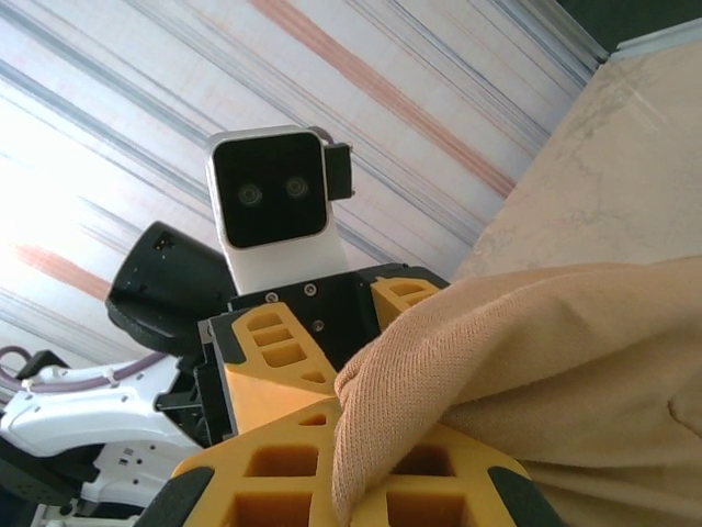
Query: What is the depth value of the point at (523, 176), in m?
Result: 0.701 m
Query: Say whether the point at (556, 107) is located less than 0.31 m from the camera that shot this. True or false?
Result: false
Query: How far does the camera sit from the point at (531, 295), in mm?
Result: 75 mm
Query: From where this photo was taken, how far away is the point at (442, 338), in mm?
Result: 65 mm
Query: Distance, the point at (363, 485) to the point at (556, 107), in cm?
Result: 83.5 cm
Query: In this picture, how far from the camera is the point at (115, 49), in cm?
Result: 62.3 cm
